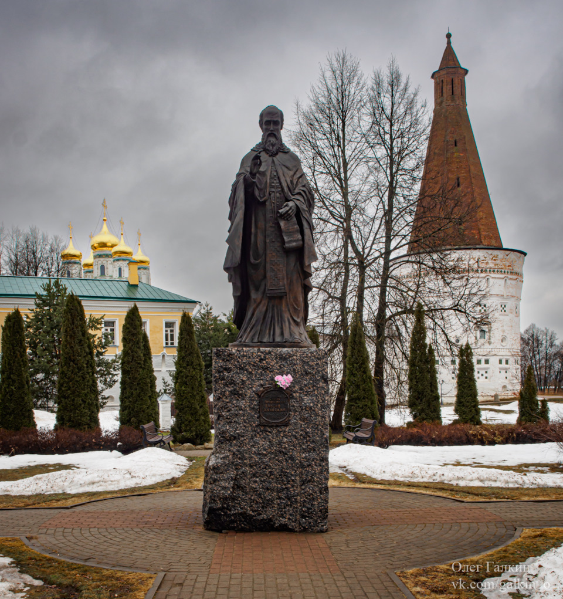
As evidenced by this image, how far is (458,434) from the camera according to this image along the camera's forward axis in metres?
13.6

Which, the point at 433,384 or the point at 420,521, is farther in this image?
the point at 433,384

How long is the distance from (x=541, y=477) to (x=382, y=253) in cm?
1017

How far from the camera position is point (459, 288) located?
17297mm

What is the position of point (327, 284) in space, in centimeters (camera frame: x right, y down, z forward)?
(142, -47, 1709)

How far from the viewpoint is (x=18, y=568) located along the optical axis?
4090mm

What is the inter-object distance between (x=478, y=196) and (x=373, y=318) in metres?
18.9

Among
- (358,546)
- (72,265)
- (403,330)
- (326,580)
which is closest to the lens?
(326,580)

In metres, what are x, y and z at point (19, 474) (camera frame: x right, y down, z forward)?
(-4.48, 2.99, 9.48)

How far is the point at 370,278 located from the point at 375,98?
19.7ft

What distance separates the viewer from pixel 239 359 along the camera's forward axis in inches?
203

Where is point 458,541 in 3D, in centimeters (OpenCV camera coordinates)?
(152, 208, 477)

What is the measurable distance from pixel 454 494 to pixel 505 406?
25729 mm

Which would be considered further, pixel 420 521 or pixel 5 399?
pixel 5 399

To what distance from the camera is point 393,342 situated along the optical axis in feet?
56.1

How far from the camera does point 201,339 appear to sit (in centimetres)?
3189

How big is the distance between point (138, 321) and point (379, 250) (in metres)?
7.60

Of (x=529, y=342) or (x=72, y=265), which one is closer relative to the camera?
(x=72, y=265)

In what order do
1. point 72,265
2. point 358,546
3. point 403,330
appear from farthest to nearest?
1. point 72,265
2. point 403,330
3. point 358,546

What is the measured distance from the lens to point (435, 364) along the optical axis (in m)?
16.1

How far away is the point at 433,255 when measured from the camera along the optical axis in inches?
722

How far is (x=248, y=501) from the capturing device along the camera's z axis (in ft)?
16.3

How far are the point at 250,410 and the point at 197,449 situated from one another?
9.56 metres
